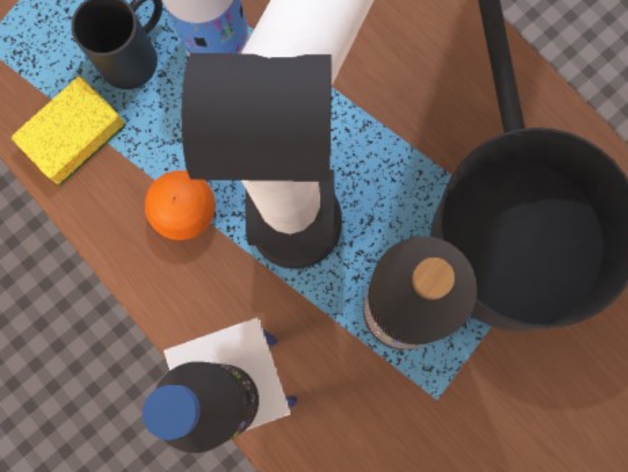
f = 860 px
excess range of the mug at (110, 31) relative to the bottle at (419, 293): 33.5 centimeters.
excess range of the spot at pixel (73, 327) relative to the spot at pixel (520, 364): 84.3 centimeters.
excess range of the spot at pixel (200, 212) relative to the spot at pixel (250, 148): 40.9 centimeters.
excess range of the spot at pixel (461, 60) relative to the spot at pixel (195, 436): 44.8 centimeters.
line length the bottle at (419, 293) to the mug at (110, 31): 53.6 centimeters.
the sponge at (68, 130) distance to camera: 94.7 centimeters.
